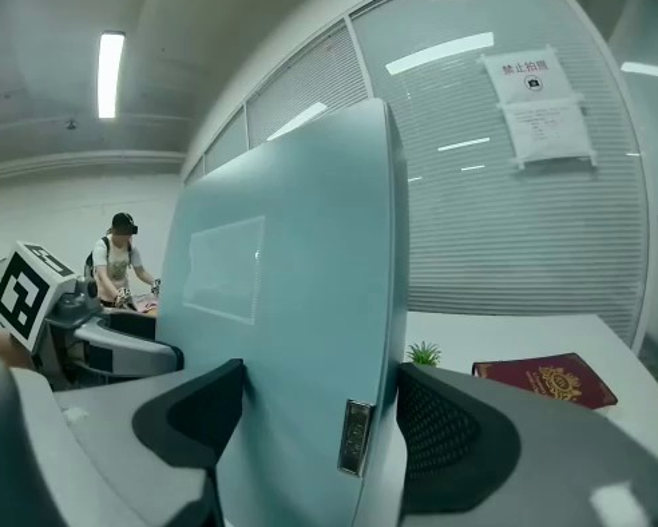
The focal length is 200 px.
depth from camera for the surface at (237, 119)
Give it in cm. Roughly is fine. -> ~151cm
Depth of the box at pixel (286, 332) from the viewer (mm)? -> ~75mm
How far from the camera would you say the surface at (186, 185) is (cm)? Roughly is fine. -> ~266cm
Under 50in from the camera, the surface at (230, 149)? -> No
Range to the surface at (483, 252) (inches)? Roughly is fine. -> ~26in
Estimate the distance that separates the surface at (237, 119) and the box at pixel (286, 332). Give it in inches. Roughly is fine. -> ~84in
